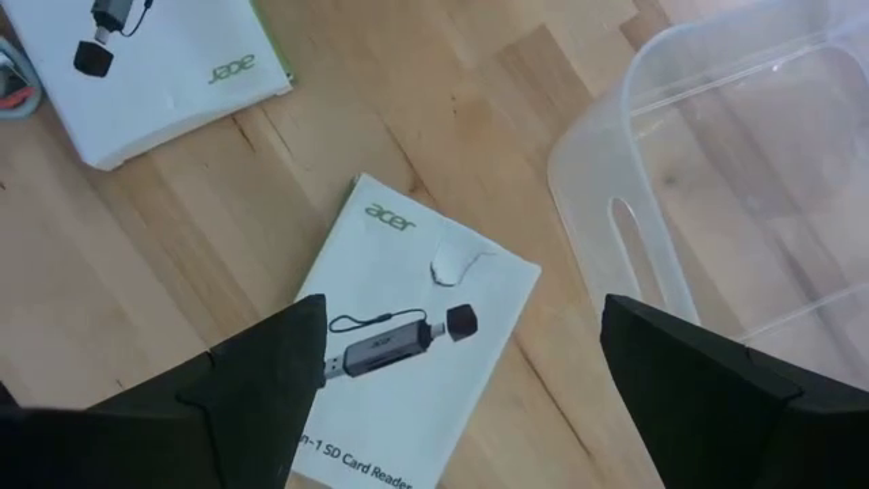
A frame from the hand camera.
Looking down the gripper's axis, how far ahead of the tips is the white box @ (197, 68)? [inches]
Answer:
~3.5 in
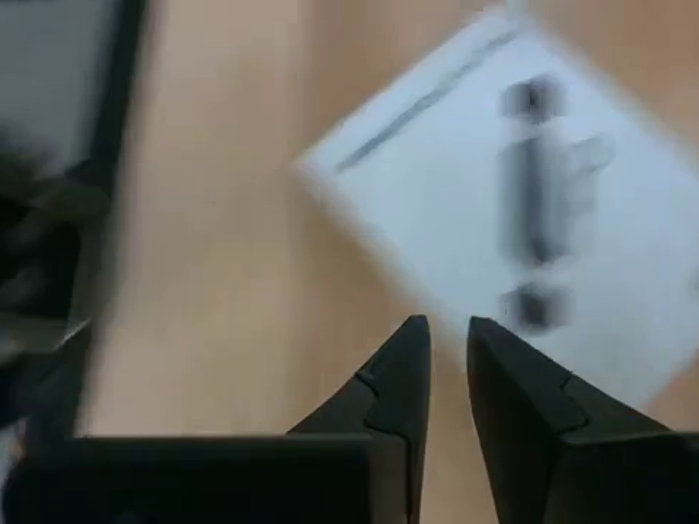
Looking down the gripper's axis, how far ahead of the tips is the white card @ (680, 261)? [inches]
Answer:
~1.3 in
